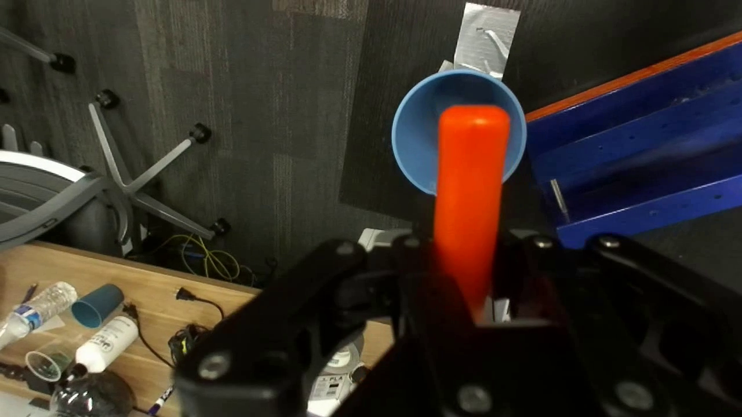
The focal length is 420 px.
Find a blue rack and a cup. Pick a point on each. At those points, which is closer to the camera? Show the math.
Blue rack: at (622, 169), depth ≈ 37.7 cm
Cup: at (94, 307), depth ≈ 98.9 cm
Compare the depths: 37.7 < 98.9
Closer: blue rack
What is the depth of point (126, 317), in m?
1.050
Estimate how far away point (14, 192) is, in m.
1.170
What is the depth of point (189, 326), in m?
0.980
